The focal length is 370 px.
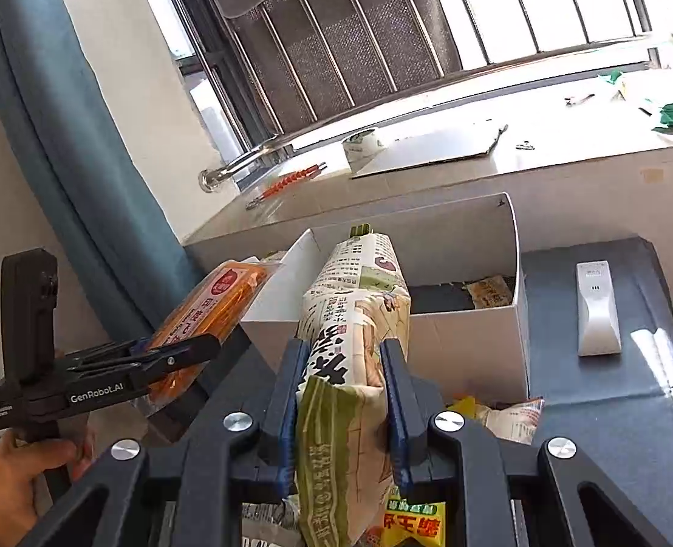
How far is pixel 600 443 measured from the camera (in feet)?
0.74

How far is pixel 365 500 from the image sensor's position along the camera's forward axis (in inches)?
3.69

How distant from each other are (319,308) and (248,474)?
6.7 cm

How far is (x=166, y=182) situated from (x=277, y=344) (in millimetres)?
655

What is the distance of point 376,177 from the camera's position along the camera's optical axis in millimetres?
648

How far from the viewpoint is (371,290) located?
137 millimetres

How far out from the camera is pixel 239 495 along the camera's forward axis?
0.213ft

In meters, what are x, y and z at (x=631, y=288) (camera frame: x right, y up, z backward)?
(0.337, -0.022, -0.331)

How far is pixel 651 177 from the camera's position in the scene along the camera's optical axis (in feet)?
1.11

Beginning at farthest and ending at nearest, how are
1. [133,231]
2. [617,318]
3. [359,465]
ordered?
1. [133,231]
2. [617,318]
3. [359,465]

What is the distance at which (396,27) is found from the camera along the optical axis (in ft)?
2.46

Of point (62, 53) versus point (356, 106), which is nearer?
point (62, 53)

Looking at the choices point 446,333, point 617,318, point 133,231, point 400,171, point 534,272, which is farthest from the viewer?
point 133,231

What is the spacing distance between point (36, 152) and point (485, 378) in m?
0.89

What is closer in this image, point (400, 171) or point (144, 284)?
point (400, 171)

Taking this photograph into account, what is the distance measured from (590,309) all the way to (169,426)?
1184 mm

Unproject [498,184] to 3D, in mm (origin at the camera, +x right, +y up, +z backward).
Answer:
(214, 115, -450)

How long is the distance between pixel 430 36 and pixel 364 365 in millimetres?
889

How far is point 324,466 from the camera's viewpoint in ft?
0.29

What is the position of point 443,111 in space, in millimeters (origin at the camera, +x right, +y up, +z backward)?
(287, 432, -909)

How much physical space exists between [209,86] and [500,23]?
2.777 ft

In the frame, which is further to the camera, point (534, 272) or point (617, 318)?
point (534, 272)

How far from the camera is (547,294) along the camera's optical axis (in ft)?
1.30
